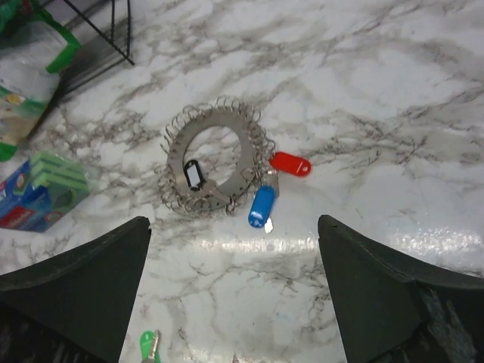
Counting only the direction the gripper points, the blue-tagged key at (262, 203) is ahead of the jaw tips by 4.3 inches.
The arm's lateral step to align the jaws with the silver key at (155, 336) is 3.8 inches left.
The axial distance from the jaws to the red-headed key at (286, 162) is 5.8 inches.
The range from the camera to the silver key at (155, 336) is 13.4 inches.
The left/right gap between the gripper fingers and the blue-tagged key at (262, 203) measures 1.1 inches right.
